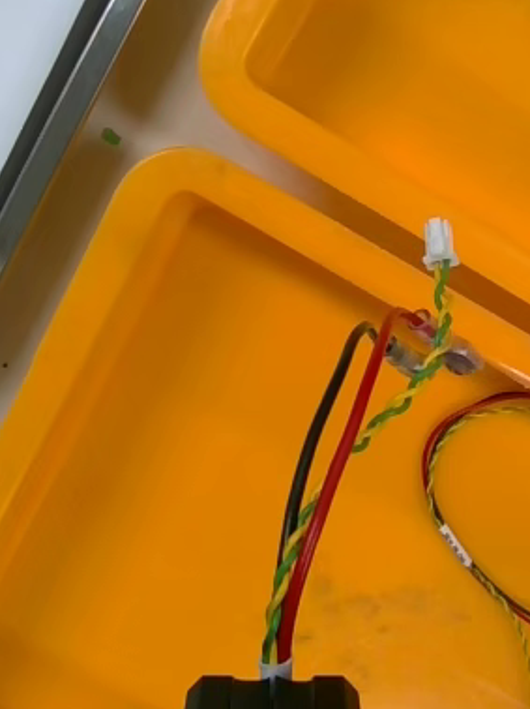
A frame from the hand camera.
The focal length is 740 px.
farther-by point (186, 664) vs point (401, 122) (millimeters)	60
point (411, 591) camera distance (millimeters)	345
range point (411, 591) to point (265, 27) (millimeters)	251
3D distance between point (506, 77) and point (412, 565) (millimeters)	216
